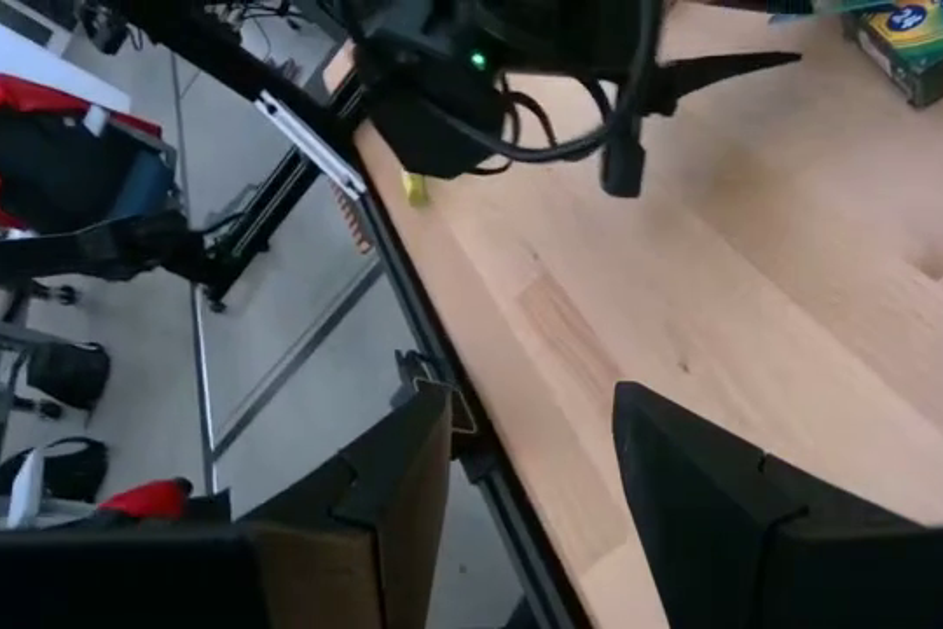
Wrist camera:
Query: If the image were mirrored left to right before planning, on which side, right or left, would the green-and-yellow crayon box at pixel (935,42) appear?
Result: left
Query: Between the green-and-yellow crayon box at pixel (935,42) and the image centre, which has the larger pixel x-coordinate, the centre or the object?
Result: the object
